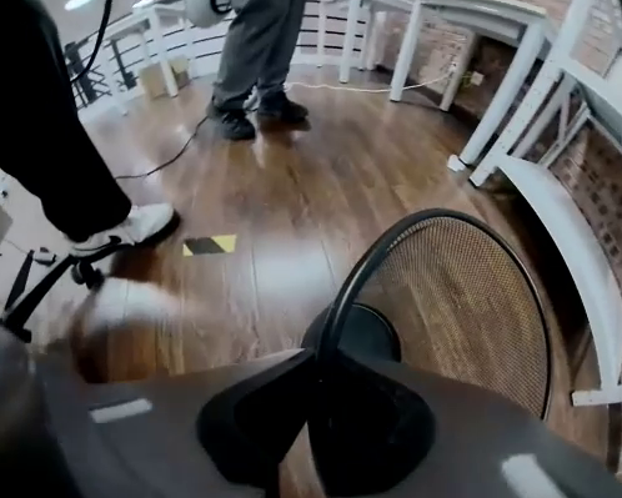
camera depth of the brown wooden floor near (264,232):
45.0 cm
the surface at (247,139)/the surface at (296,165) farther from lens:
the surface at (247,139)
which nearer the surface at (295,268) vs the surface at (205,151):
the surface at (295,268)
